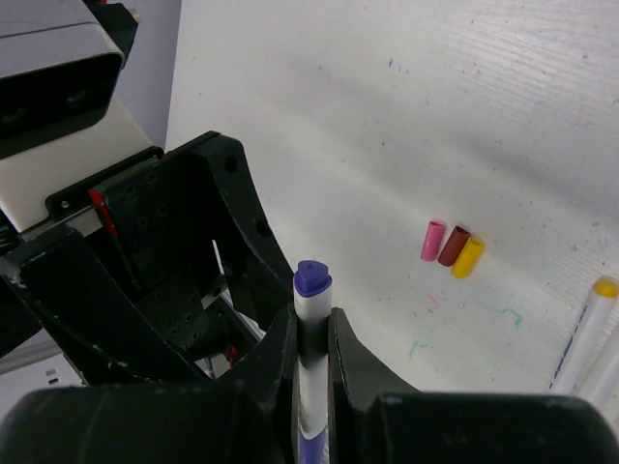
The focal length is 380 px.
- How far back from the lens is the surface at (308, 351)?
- 13.0 centimetres
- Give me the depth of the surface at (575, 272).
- 23.6 centimetres
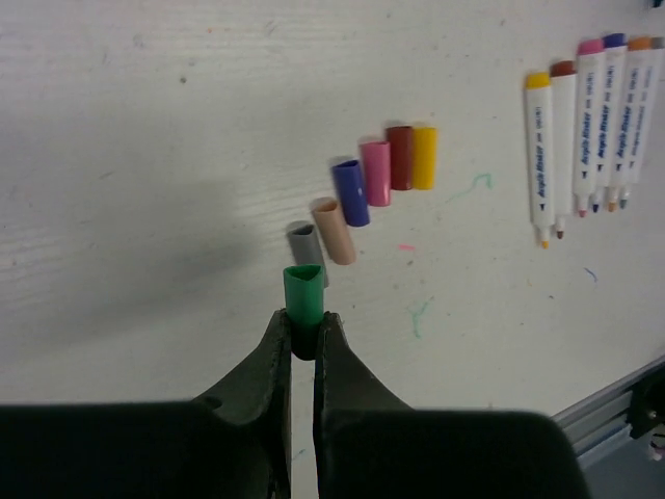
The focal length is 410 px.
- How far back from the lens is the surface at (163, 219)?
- 16.5 centimetres
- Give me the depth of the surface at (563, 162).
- 24.8 centimetres
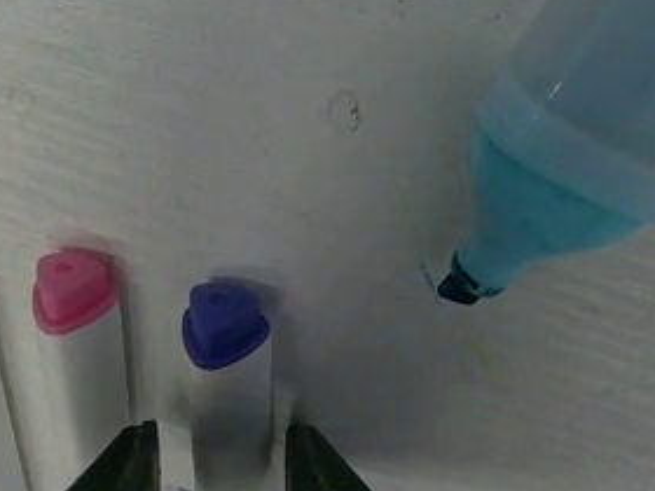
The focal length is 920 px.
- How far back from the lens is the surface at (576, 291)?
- 12.3 centimetres
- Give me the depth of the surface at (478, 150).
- 10.2 centimetres
